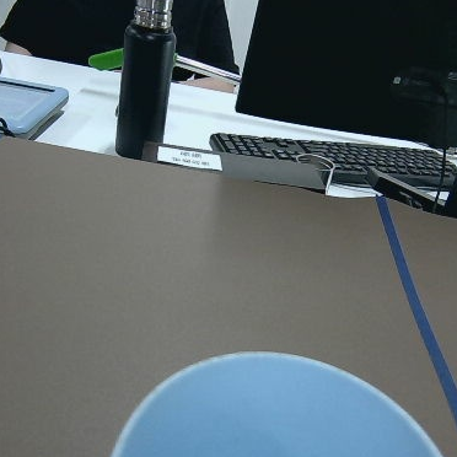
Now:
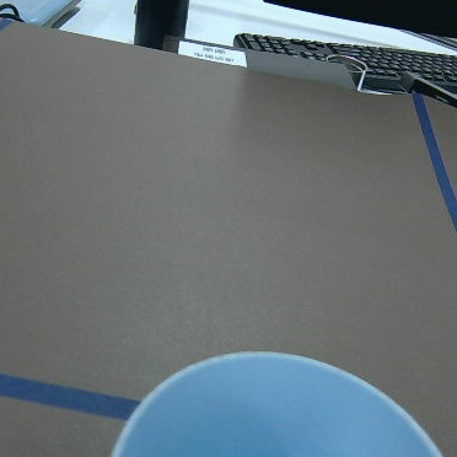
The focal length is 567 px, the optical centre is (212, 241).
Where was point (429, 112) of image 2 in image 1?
[392, 214]
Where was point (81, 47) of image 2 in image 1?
[67, 160]
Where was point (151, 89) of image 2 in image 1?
[132, 200]
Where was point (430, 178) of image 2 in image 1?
[395, 281]
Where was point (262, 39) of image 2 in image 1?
[236, 139]
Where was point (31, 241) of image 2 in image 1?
[18, 361]
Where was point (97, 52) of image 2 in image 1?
[81, 164]
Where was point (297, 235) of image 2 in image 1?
[272, 344]
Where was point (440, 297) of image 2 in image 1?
[407, 403]
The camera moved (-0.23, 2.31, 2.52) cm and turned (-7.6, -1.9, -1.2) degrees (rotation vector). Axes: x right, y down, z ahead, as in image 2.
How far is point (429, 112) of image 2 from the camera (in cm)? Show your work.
Match in image 1: (392, 214)
Lens distortion: small
Without the rotation = (392, 214) rotated by (7.6, 1.9, 1.2) degrees = (417, 141)
Disparity in y = 141 - 112 = 29 px
Pixels from centre = 141 - 241 = -100 px
Depth = (focal length * move down - pixels from centre * move ahead) / disparity = (567 * 2.31 - (-100) * 2.52) / 29 = (1309.77 - (-252)) / 29 = 1561.77 / 29 = 53.9 cm
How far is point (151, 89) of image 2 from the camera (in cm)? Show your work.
Match in image 1: (132, 200)
Lens distortion: small
Without the rotation = (132, 200) rotated by (7.6, 1.9, 1.2) degrees = (151, 122)
Disparity in y = 122 - 89 = 33 px
Pixels from centre = 122 - 241 = -119 px
Depth = (focal length * move down - pixels from centre * move ahead) / disparity = (567 * 2.31 - (-119) * 2.52) / 33 = (1309.77 - (-299.88)) / 33 = 1609.65 / 33 = 48.8 cm
